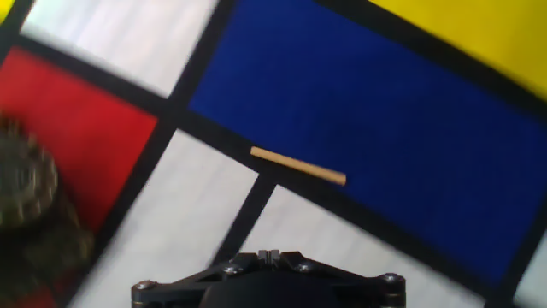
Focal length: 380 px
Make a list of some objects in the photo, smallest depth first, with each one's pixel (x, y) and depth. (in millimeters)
1. dark green round object: [43, 239], 343 mm
2. wooden stick: [338, 178], 397 mm

